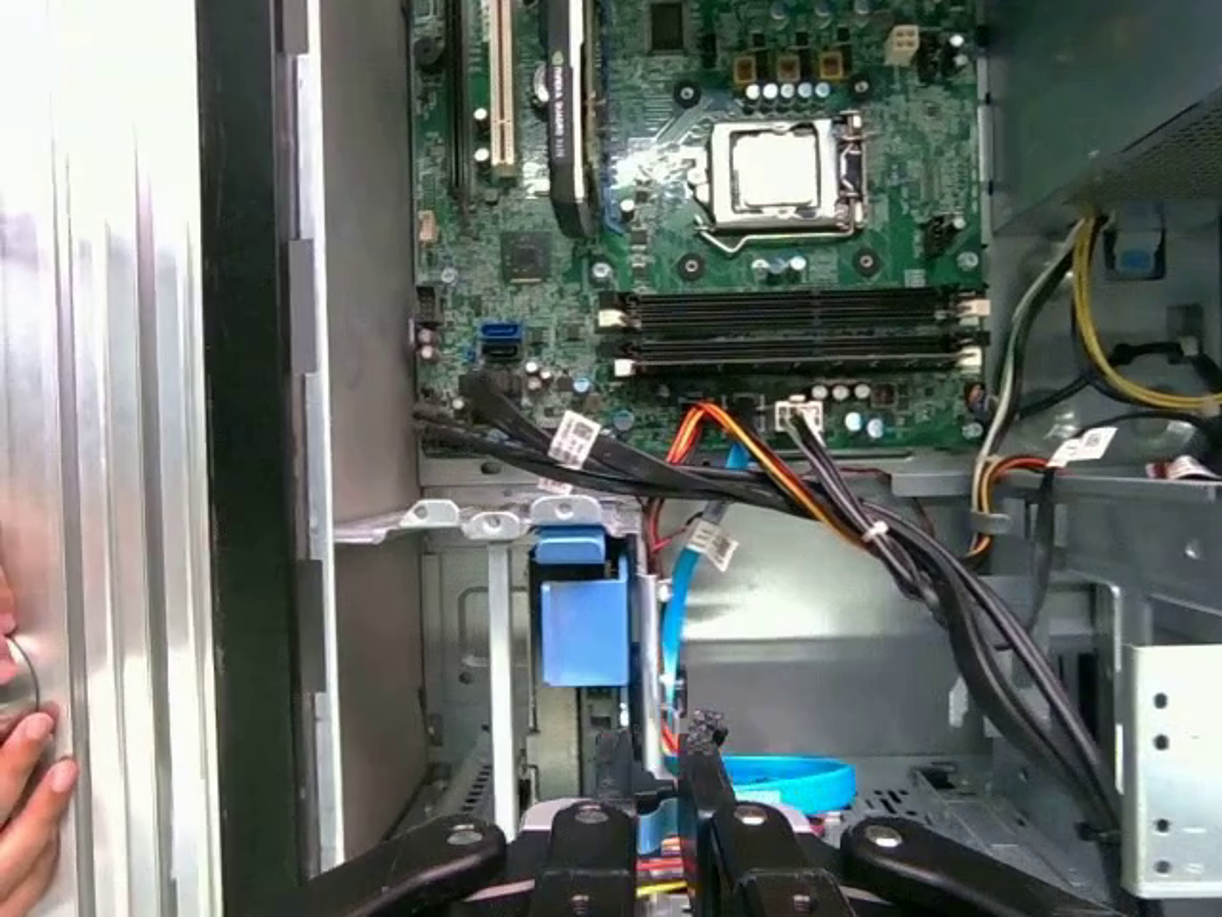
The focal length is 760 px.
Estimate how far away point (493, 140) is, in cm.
31.5
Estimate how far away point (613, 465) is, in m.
0.262
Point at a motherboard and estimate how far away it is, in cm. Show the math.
Location: (684, 201)
Endpoints: (417, 227), (980, 227)
Apparent span = 980 - 417 = 563 px
Real span ≈ 24.2 cm
Distance = focal length × real span / apparent span = 760 × 24.2 / 563 = 32.7 cm
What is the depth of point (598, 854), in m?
0.100
